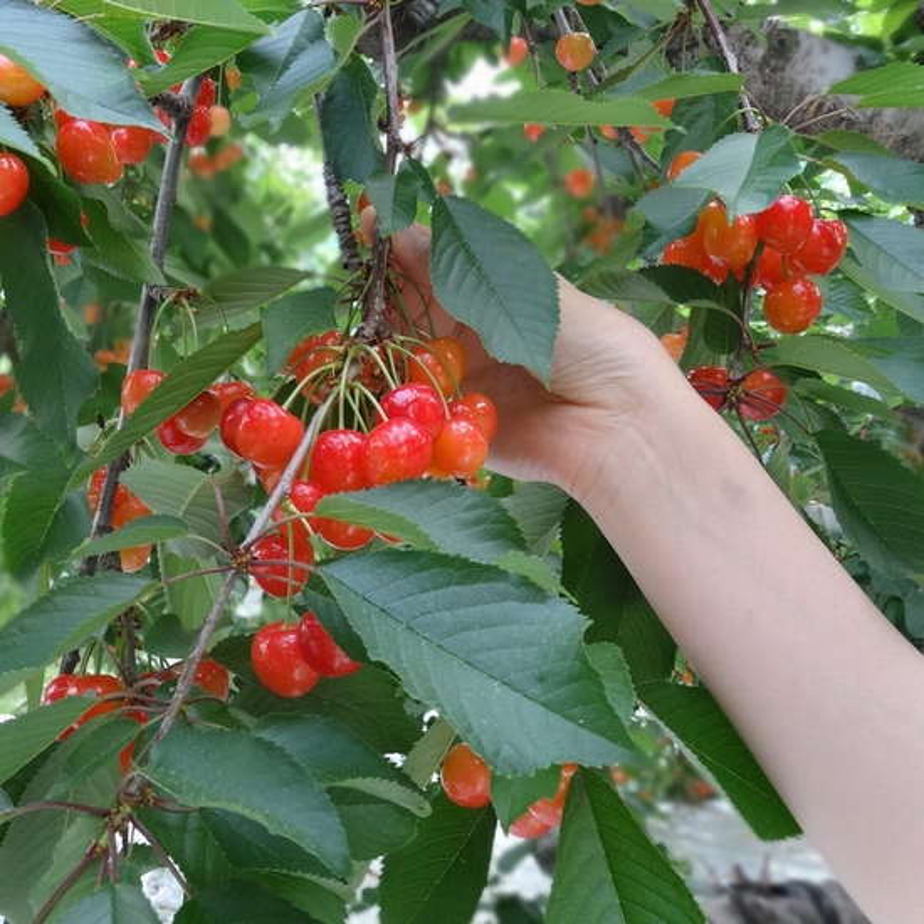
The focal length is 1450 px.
In the real scene, the green leaf at (484, 656) and the cluster of cherries at (771, 249) are separated by 0.308 m, point to point.
In the real scene, the surface at (236, 289) and the surface at (7, 269) are separated by 0.126 m, point to point.
In the real scene, the surface at (353, 96) and the surface at (350, 763) are separated by 0.341 m, point to point.
Of the surface at (7, 269) and the cluster of cherries at (771, 249), the one in front from the camera's view is the surface at (7, 269).
The surface at (350, 763) is at a depth of 0.475 m.
The camera's distance to the green leaf at (484, 656) comes out to 0.456 m.
The surface at (236, 289) is at a depth of 0.680 m.
